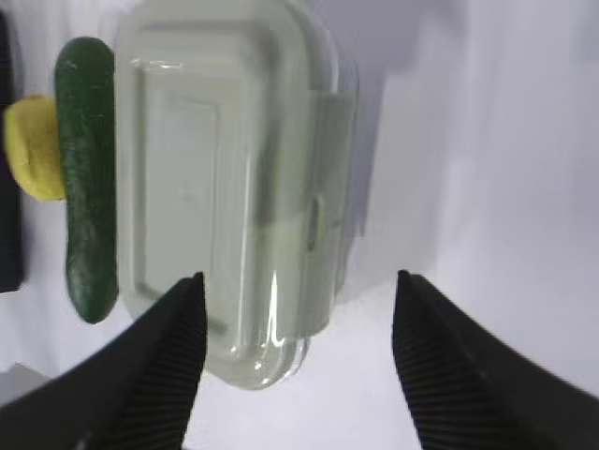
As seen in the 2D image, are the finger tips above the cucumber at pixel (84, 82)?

No.

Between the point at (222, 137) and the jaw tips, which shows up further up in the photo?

The point at (222, 137).

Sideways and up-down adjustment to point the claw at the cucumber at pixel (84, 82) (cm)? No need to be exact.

Left by 11 cm / up by 3 cm.

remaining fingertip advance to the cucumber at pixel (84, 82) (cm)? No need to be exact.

15 cm.

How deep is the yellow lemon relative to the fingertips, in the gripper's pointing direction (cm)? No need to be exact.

18 cm.

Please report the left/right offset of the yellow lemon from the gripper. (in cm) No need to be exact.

Left by 16 cm.

